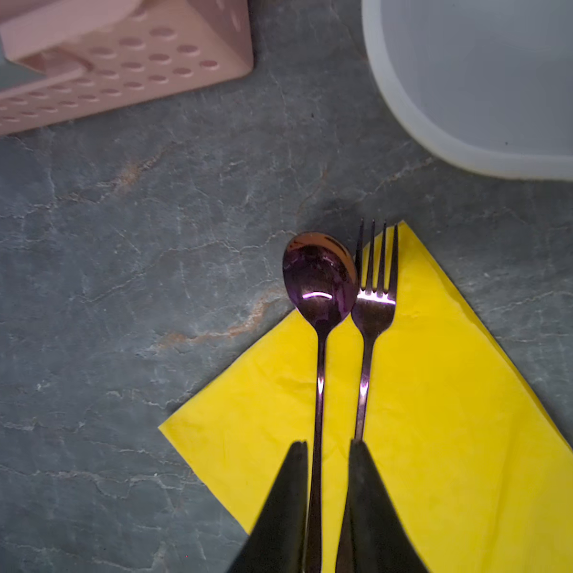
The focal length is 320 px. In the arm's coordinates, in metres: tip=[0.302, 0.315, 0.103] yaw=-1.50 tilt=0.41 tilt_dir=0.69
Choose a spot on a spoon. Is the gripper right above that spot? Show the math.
Spoon: pixel (320, 277)
Where the gripper would land: (362, 351)
Offset right in the image ≈ -0.019 m
Offset up in the image ≈ 0.041 m
Image right, in the arm's axes = (cos(yaw), sin(yaw)) = (cos(-1.50), sin(-1.50)) = (0.071, -0.997)
Image up, in the arm's axes = (-sin(yaw), cos(yaw)) = (0.997, 0.071)
Move = offset right × image right + offset up × image up = -0.019 × (0.071, -0.997) + 0.041 × (0.997, 0.071) = (0.040, 0.022) m
Target = tip + move = (0.302, 0.315) + (0.040, 0.022) = (0.342, 0.337) m
Length of the move = √(0.040² + 0.022²) = 0.046 m
Lined up (within 0.02 m)? 0.046 ≥ 0.02, so no
